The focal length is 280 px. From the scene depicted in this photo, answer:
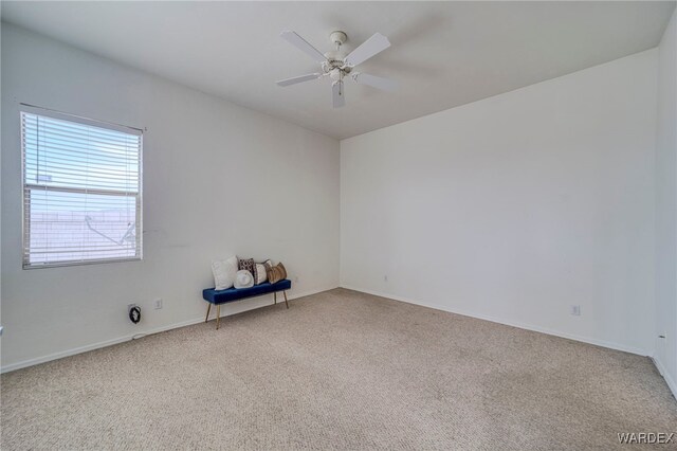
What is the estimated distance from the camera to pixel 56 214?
8.63 feet

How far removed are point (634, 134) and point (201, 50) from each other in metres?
4.41

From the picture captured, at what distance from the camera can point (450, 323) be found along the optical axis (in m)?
3.60

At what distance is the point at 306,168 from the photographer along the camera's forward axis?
494 centimetres

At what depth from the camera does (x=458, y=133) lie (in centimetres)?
401

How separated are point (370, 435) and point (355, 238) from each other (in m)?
3.82

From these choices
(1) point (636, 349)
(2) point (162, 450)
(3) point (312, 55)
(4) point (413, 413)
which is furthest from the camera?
(1) point (636, 349)

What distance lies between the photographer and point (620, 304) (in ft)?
9.32

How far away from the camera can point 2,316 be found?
7.72 feet

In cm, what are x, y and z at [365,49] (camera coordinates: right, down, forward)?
(21, -137, 214)

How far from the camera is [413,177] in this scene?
4.56m

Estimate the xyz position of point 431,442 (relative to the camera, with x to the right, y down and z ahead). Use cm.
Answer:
(55, 129, 165)

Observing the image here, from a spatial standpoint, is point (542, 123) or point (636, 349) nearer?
point (636, 349)

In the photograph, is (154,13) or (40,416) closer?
(40,416)

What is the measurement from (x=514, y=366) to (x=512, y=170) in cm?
232

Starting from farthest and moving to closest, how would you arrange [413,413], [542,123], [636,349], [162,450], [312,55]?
[542,123], [636,349], [312,55], [413,413], [162,450]

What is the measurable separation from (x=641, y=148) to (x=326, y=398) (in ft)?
12.4

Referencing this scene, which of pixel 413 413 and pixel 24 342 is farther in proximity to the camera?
pixel 24 342

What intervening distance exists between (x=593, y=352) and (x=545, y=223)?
1.39 m

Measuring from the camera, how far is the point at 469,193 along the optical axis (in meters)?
3.93

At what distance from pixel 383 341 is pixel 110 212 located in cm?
325

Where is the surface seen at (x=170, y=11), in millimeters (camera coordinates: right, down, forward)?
(-1340, -1712, 2207)

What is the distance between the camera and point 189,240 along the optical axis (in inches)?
138
